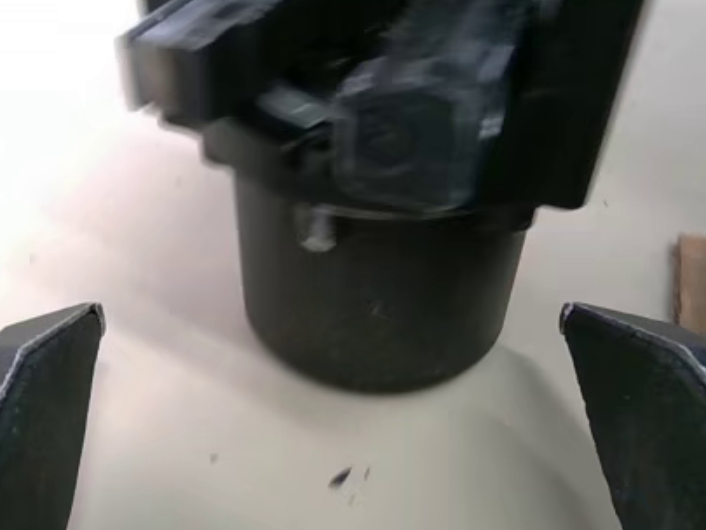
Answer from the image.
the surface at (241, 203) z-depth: 97 millimetres
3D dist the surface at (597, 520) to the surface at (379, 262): 47 millimetres
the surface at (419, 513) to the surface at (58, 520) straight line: 49 millimetres
